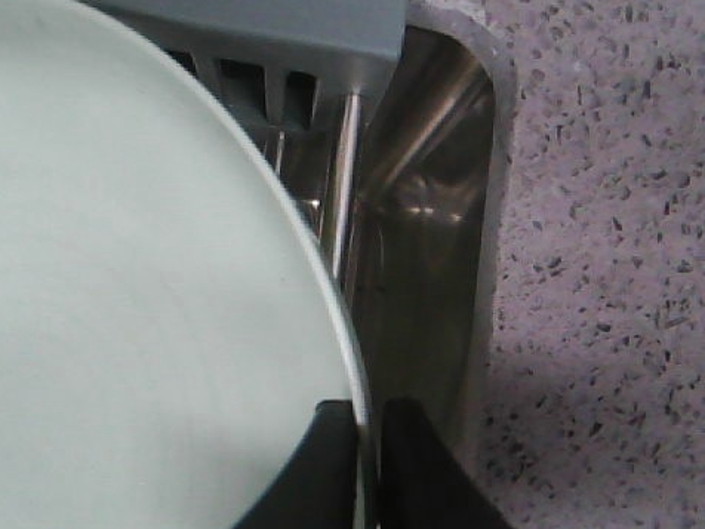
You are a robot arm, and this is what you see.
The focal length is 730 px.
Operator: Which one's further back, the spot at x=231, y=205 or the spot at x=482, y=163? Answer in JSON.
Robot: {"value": "spot at x=482, y=163"}
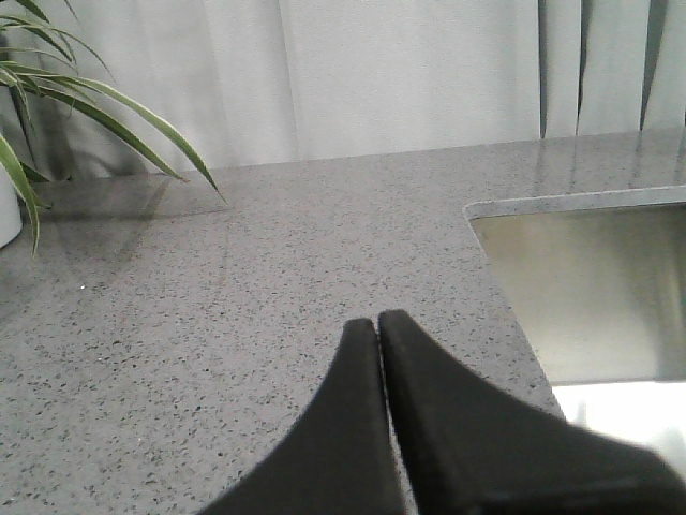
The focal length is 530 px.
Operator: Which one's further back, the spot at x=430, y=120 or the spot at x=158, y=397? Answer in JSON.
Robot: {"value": "spot at x=430, y=120"}
